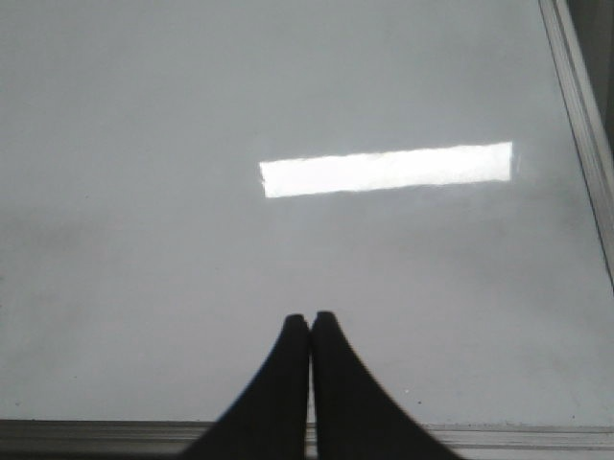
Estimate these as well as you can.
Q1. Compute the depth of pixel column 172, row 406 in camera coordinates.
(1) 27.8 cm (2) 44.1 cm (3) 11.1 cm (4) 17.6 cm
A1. (1)

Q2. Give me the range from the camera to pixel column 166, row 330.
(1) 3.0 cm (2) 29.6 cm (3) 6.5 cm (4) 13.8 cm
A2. (2)

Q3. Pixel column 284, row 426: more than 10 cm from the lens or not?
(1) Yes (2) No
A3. (2)

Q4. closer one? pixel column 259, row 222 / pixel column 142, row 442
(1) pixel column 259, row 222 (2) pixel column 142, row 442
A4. (2)

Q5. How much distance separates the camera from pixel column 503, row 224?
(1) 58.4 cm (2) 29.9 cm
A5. (2)

